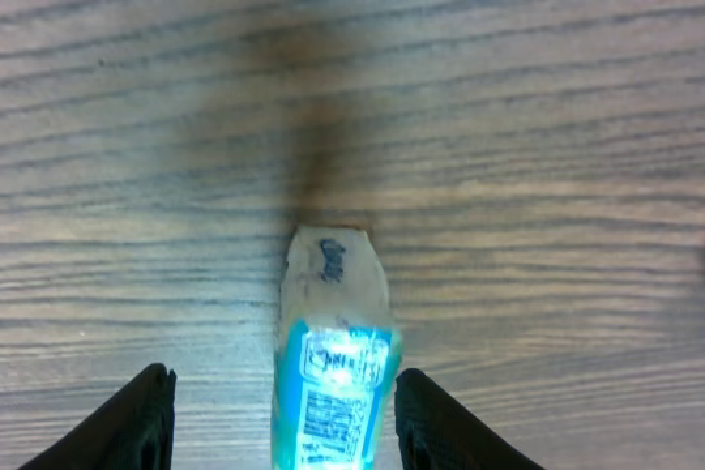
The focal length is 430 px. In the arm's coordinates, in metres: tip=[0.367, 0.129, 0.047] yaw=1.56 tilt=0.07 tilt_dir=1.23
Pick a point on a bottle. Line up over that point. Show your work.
Bottle: pixel (340, 338)
Spot straight below the gripper: (295, 388)
Error right in the picture: about 0.008 m
Error up in the picture: about 0.017 m
Picture right, in the arm's axes = (cos(yaw), sin(yaw)) = (cos(1.56), sin(1.56)) = (0.011, 1.000)
Picture up, in the arm's axes = (-sin(yaw), cos(yaw)) = (-1.000, 0.011)
Move = error right * picture right + error up * picture up = 0.008 * (0.011, 1.000) + 0.017 * (-1.000, 0.011) = (-0.017, 0.008) m
Goal = tip + move = (0.367, 0.129) + (-0.017, 0.008) = (0.350, 0.137) m
Length of the move = sqrt((-0.017)^2 + 0.008^2) = 0.019 m
Lined up already (within 0.02 m)? 0.019 < 0.02, so yes
